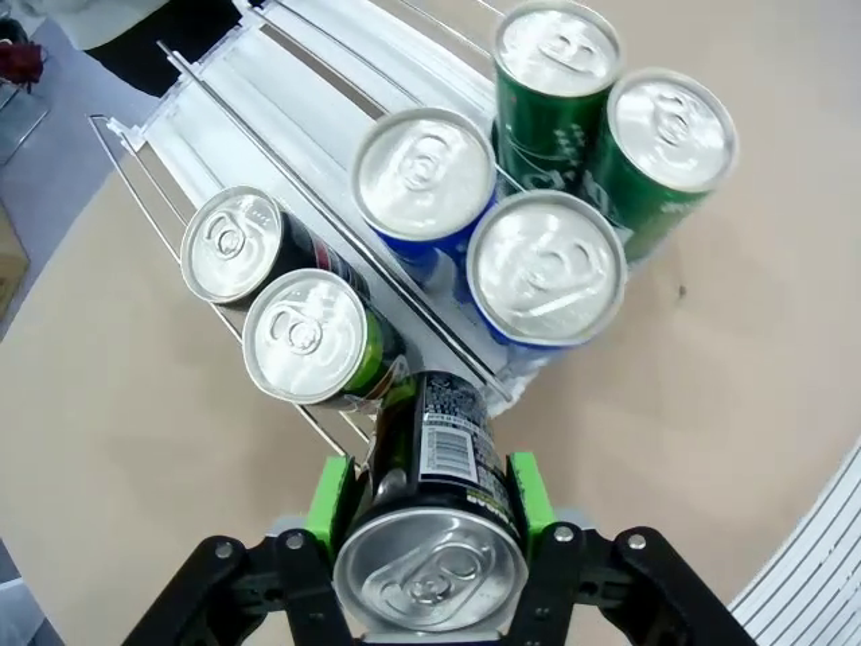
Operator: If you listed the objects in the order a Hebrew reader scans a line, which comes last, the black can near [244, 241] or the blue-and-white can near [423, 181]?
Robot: the black can
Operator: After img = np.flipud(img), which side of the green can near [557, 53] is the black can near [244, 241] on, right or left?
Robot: left
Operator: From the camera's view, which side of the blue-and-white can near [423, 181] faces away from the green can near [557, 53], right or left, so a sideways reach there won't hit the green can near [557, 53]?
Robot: left
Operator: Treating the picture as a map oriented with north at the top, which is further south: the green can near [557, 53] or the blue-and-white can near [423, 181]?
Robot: the blue-and-white can
